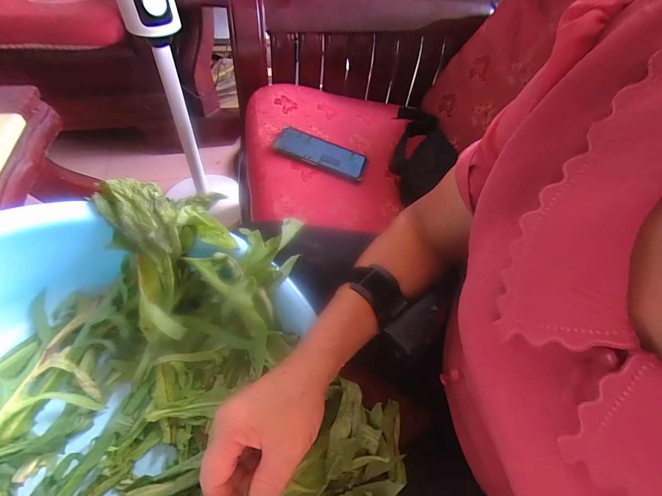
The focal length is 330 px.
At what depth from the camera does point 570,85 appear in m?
0.188

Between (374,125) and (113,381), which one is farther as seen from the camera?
(374,125)

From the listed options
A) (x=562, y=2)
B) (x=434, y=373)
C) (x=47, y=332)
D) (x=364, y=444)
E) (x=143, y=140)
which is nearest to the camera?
(x=364, y=444)

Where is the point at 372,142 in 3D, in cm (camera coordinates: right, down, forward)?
(8.5, -21.5, 68.4)

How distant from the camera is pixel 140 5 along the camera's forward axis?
61.1 centimetres

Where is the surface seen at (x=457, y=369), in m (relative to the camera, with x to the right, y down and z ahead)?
(0.113, 0.109, 0.299)

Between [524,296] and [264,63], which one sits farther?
[264,63]

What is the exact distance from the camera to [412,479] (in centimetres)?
30.6

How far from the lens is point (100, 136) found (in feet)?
3.645

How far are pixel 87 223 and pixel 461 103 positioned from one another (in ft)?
2.246

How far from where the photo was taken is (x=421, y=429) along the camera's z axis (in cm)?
38.5

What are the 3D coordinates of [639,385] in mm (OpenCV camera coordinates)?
(148, 66, 161)

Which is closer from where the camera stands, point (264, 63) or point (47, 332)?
point (47, 332)

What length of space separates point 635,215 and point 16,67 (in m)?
1.393

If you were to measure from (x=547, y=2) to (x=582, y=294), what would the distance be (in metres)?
0.658

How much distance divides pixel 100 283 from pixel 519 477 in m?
0.417

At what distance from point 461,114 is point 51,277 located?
721 mm

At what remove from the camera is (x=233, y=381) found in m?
0.367

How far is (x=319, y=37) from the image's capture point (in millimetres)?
688

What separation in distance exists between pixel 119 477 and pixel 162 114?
1.088 m

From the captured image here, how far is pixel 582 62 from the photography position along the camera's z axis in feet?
0.606

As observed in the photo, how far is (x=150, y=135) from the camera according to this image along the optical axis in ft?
3.804

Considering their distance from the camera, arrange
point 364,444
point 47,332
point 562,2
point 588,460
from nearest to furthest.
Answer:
point 588,460
point 364,444
point 47,332
point 562,2
